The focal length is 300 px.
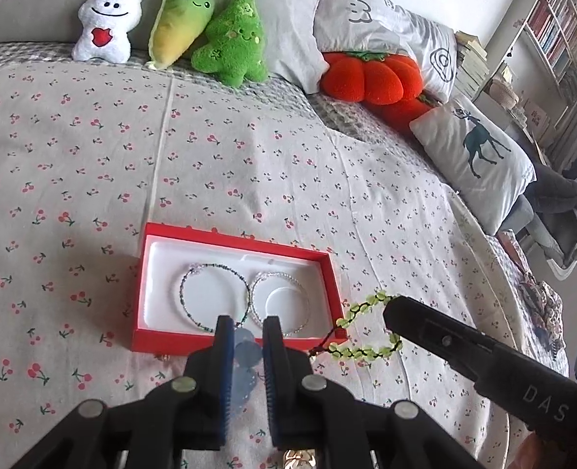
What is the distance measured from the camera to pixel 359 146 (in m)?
0.584

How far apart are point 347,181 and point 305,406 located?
0.448 meters

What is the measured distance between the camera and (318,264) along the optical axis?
0.308 meters

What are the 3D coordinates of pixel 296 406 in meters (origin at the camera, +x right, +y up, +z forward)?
(0.004, -0.046, 0.072)

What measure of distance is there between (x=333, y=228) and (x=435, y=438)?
0.382 meters

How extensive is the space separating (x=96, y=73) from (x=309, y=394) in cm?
47.2

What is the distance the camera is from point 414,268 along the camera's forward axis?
0.469 m

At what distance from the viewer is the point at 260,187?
384 mm

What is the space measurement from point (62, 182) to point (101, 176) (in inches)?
1.82

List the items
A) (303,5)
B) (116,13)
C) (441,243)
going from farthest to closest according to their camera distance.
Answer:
1. (303,5)
2. (441,243)
3. (116,13)

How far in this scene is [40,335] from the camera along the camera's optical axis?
0.164m

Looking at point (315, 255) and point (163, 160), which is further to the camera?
point (163, 160)

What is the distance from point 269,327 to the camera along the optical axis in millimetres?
109

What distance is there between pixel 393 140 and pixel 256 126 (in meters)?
0.498

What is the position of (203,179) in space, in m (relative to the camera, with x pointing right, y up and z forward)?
(-0.102, 0.067, 0.355)

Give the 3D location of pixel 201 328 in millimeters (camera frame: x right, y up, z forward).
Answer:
(-65, -71, 216)

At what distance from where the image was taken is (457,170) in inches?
29.63

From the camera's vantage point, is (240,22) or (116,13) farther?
(240,22)

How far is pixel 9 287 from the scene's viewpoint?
0.556 ft

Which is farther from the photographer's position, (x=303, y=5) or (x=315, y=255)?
(x=303, y=5)

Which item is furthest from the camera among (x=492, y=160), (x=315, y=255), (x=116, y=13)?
(x=492, y=160)

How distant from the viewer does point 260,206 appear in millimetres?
371

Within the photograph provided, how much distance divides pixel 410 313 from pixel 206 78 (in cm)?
57.4
